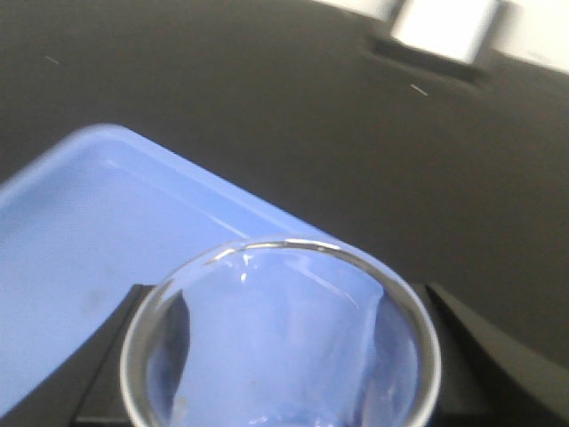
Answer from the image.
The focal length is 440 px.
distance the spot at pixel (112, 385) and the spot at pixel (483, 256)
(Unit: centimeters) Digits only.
38

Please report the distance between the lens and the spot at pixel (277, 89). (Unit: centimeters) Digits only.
52

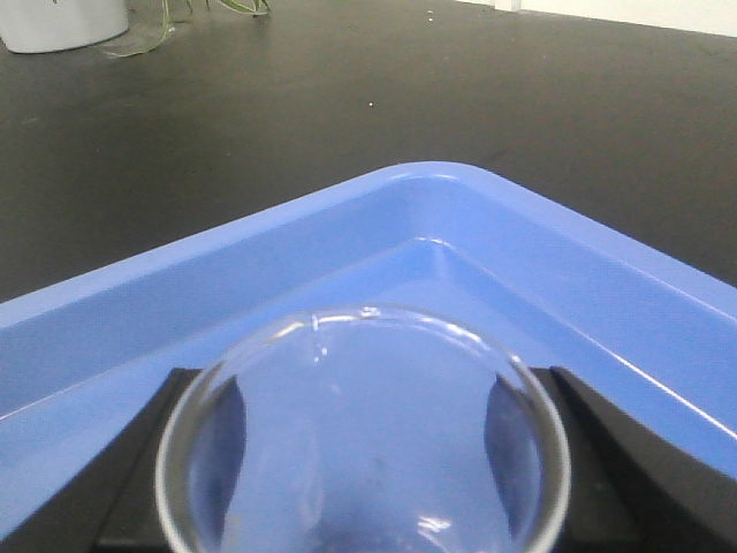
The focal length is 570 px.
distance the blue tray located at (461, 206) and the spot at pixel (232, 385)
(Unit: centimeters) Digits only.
16

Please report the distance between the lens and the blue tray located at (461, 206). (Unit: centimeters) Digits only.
24

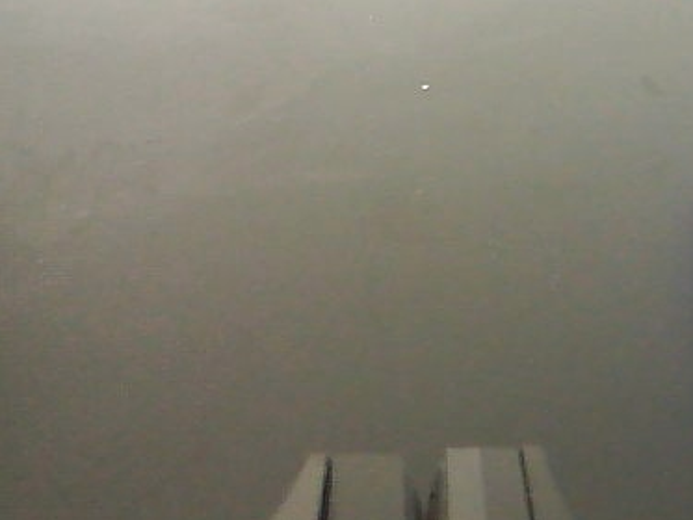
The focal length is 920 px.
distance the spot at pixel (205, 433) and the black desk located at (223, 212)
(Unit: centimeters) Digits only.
14

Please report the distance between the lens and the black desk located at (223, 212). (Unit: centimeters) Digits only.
43

